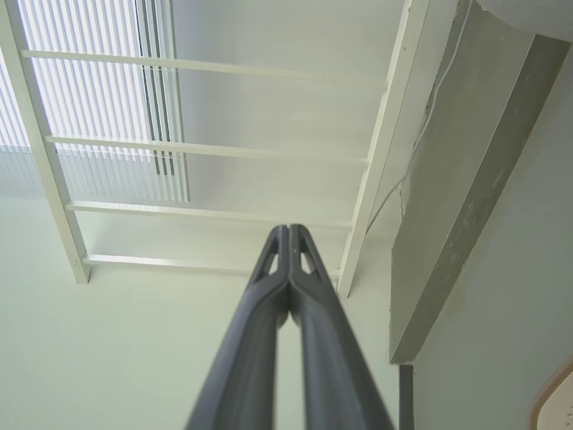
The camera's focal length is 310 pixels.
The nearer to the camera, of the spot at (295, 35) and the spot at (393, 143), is the spot at (295, 35).
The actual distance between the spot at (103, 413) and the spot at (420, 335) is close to nine hundred fifty-one millimetres.
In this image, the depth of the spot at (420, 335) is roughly nine hundred fourteen millimetres.
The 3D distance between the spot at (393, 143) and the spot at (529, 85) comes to four hundred nine millimetres.
